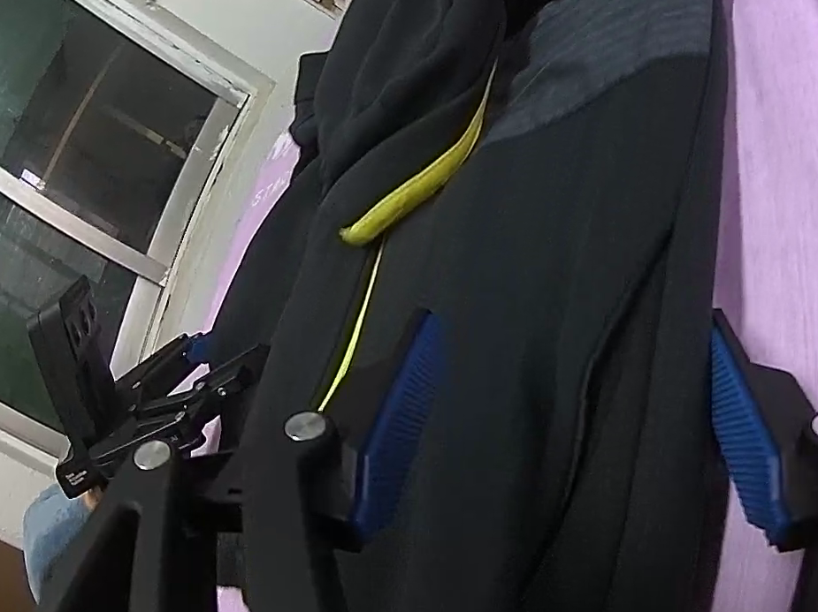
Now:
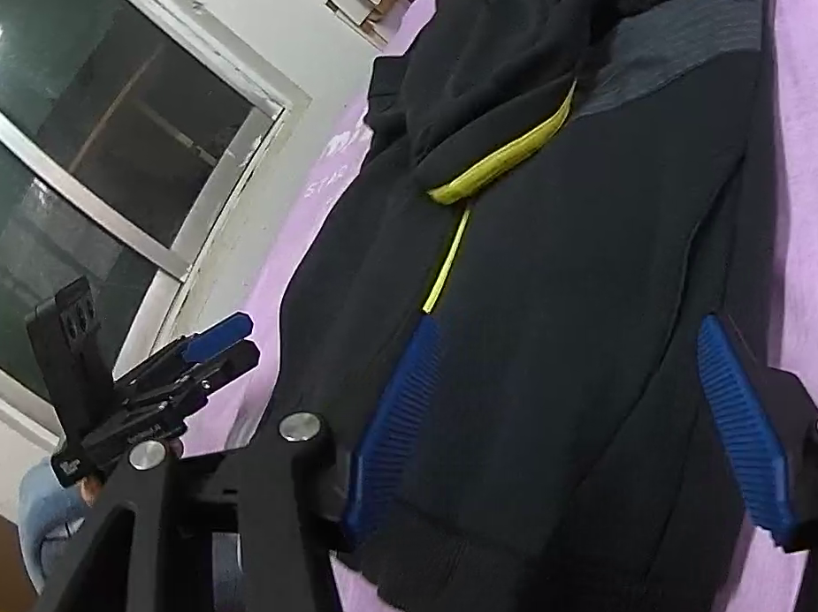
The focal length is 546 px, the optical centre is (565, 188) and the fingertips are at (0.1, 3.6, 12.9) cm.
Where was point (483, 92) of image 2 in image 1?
[373, 116]
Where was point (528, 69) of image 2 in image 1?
[419, 88]
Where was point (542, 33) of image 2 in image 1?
[440, 36]
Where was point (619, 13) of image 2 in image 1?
out of view
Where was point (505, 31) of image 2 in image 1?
[409, 30]
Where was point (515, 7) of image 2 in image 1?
out of view
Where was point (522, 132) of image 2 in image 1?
[422, 165]
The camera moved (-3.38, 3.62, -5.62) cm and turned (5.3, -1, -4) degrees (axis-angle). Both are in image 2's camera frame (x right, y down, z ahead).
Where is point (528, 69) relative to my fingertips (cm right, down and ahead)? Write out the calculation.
In image 1: (419, 88)
Lens distortion: small
Corrected for the turn = (419, 88) rotated by (-5.3, 1, 4) degrees = (436, 130)
Disparity in x = 436 - 528 = -92 px
Pixels from centre = 436 - 565 = -129 px
Depth = (focal length * move right - pixels from centre * move ahead) / disparity = (546 * (-3.38) - (-129) * (-5.62)) / (-92) = (-1845.48 - 724.98) / (-92) = -2570.46 / (-92) = 27.9 cm
Right of the camera: about -2.0 cm
Down from the camera: about -6.3 cm
Offset = (right, down, depth) - fingertips = (-2.0, -6.3, 27.9) - (0.1, 3.6, 12.9) = (-2.1, -9.9, 15.0) cm
Between the fingers? no
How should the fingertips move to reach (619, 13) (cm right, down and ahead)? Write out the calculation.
In image 1: out of view, so can't triangulate
Depth: about 30.9 cm
Right of the camera: about 3.2 cm
Down from the camera: about -10.4 cm
Offset = (right, down, depth) - fingertips = (3.2, -10.4, 30.9) - (0.1, 3.6, 12.9) = (3.1, -14.0, 18.0) cm
Between the fingers? no
